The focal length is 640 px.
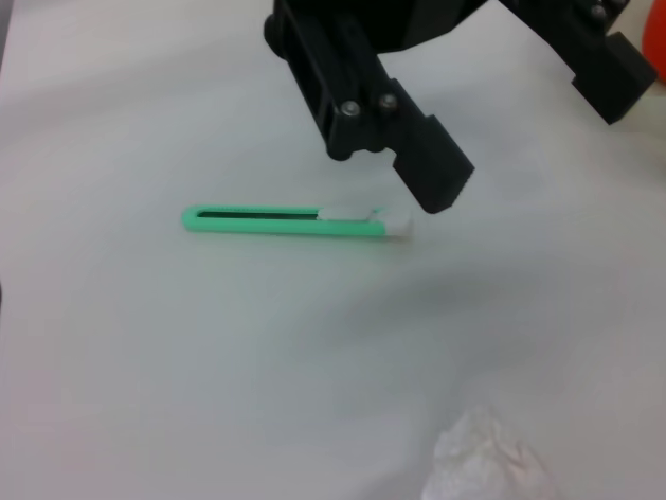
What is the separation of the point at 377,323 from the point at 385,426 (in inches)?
1.99

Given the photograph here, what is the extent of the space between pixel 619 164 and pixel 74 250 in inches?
11.66

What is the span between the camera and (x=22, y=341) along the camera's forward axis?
0.317 metres

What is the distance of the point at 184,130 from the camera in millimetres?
420

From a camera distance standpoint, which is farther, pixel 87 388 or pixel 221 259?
pixel 221 259

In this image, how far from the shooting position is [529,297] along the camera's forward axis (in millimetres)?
288

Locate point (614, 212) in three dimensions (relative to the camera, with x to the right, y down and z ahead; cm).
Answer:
(13.8, -1.8, 31.5)

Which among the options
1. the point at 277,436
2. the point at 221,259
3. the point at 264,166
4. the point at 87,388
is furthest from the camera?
the point at 264,166

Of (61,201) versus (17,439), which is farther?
(61,201)

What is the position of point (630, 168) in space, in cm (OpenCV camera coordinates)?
(15.4, -4.2, 33.4)

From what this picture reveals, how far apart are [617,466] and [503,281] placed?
3.69 inches

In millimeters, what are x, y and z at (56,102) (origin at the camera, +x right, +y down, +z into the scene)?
(-198, -106, 468)

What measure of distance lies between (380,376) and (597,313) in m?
0.098

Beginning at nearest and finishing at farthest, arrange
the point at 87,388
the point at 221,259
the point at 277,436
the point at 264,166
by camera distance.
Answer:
the point at 277,436, the point at 87,388, the point at 221,259, the point at 264,166

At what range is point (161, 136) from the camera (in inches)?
16.55

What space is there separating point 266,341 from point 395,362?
0.200ft

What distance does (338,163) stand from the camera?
0.375 metres

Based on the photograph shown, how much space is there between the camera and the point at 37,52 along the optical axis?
0.525 m

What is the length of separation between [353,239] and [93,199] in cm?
16.4

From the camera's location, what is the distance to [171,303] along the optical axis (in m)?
0.319

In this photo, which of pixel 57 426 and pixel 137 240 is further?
pixel 137 240

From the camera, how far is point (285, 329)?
11.69 inches

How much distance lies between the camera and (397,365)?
0.275 m
